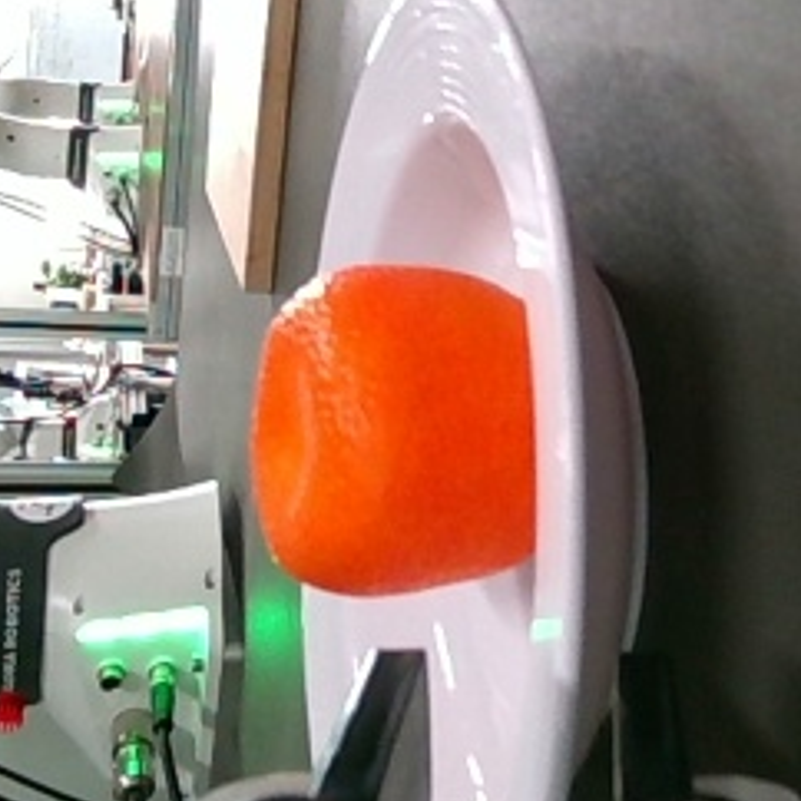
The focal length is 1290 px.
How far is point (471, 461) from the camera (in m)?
0.227
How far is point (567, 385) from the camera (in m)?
0.170
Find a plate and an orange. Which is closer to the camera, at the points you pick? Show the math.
Plate: at (448, 183), depth ≈ 29.2 cm
Orange: at (398, 375), depth ≈ 22.6 cm
Compare the depths: 22.6 < 29.2
Answer: orange
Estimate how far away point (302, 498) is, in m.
0.233
